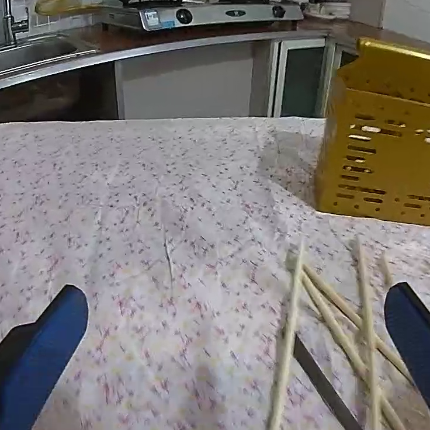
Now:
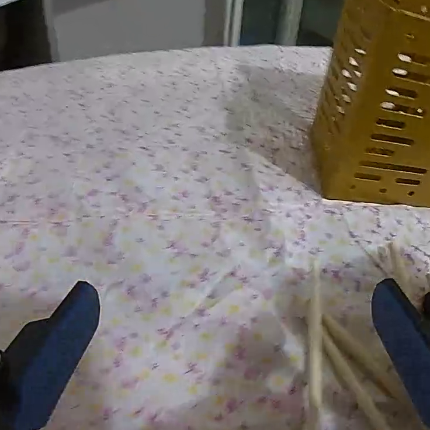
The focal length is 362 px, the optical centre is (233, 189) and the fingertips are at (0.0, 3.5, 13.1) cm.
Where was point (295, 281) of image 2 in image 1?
[290, 249]
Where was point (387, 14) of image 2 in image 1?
[343, 91]
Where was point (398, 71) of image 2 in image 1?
[354, 126]
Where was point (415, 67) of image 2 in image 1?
[365, 123]
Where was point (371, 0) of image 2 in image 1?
[340, 88]
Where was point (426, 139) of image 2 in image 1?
[381, 170]
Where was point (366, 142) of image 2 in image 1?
[339, 172]
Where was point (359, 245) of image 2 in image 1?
[335, 236]
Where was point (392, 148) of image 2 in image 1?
[358, 175]
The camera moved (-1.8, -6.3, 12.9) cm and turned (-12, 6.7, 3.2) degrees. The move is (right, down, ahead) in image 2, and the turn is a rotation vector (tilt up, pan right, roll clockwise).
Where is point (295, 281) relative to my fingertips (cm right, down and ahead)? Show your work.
In image 1: (290, 249)
Lens distortion: small
Corrected for the turn = (290, 249) rotated by (12, -6.7, -3.2) degrees = (248, 170)
Parallax in y = 170 - 281 = -111 px
Pixels from centre = 170 - 189 = -19 px
Depth = (focal length · move down - pixels from centre · move ahead) / parallax = (362 · (-6.3) - (-19) · 12.9) / (-111) = (-2280.6 - (-245.1)) / (-111) = -2035.5 / (-111) = 18.3 cm
Right of the camera ≈ 3.3 cm
Down from the camera ≈ 4.9 cm
Offset = (right, down, depth) - fingertips = (3.3, 4.9, 18.3) - (0.0, 3.5, 13.1) = (3.3, 1.4, 5.2) cm
Would the fingertips close on that exact spot? no
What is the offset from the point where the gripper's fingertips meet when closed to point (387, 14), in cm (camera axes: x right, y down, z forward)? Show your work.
In image 1: (343, 91)
Lens distortion: too large to triangulate
Depth by eye ≈ 14.5 cm
Right of the camera ≈ 7.2 cm
Down from the camera ≈ -8.2 cm
Offset = (right, down, depth) - fingertips = (7.2, -8.2, 14.5) - (0.0, 3.5, 13.1) = (7.2, -11.7, 1.4) cm
Would the fingertips close on that exact spot? no
